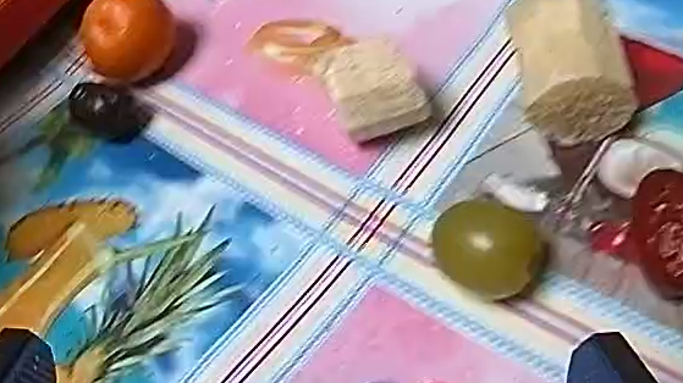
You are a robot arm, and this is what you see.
To reach the red date, does the green grape need to go left or right, judging by the image?
Right
From what you can see, is the green grape too wide to fit between fingers opened to 0.071 meters? Write 1 for yes and 0 for no.
0
